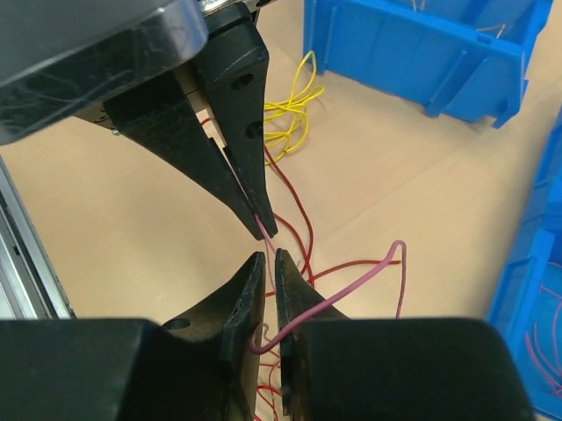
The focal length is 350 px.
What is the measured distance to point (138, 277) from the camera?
34.0 centimetres

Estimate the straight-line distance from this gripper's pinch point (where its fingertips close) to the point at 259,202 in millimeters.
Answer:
39

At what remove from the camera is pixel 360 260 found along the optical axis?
341 millimetres

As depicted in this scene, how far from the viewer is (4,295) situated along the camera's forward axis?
0.336 m

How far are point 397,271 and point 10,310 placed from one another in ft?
1.231

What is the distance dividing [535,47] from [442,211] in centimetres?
24.4

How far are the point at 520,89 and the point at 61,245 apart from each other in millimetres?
459

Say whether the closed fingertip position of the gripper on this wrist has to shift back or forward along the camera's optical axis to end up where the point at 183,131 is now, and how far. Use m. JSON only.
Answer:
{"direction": "back", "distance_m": 0.028}

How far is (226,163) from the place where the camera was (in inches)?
6.11

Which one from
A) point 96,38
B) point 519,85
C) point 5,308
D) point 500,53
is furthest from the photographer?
point 5,308

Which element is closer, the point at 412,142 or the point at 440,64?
the point at 440,64

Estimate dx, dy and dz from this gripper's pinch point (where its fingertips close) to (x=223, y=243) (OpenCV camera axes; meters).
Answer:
(-0.054, 0.011, 0.199)

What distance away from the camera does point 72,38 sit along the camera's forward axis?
5.0 cm

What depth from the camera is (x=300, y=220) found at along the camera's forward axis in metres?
0.353

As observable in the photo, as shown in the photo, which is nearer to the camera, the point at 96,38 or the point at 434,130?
the point at 96,38

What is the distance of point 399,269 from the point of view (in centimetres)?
33.8

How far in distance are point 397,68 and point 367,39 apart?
4.4cm

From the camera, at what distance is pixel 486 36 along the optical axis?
0.277 m

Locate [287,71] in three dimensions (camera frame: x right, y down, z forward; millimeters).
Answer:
(6, -165, 403)

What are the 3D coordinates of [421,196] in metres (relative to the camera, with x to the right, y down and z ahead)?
(0.144, -0.016, 0.358)

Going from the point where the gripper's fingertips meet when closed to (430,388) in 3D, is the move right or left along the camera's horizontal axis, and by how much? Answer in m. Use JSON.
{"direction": "right", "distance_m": 0.018}

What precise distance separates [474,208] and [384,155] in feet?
0.350

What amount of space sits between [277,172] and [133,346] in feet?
1.119

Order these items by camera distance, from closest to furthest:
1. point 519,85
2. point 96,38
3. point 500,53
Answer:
point 96,38 < point 500,53 < point 519,85

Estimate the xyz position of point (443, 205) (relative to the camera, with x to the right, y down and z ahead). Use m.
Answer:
(0.166, -0.007, 0.355)

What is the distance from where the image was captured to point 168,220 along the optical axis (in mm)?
356
